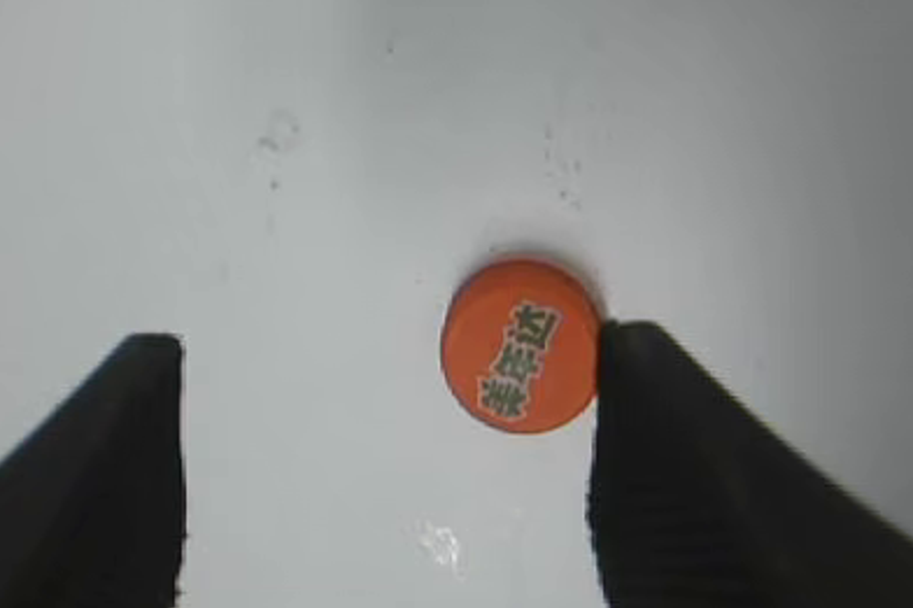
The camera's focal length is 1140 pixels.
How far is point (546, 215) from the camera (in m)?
0.206
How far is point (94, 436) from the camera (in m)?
0.093
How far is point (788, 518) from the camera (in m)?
0.082
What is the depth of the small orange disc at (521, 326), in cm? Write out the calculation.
True size: about 3.3 cm
Edge pixels: (511, 431), (528, 255)
Size in the image = sqrt((528 - 511)^2 + (431 - 255)^2) = 177 px
Depth = focal length * true size / size in the image = 1140 * 3.3 / 177 = 21.3 cm
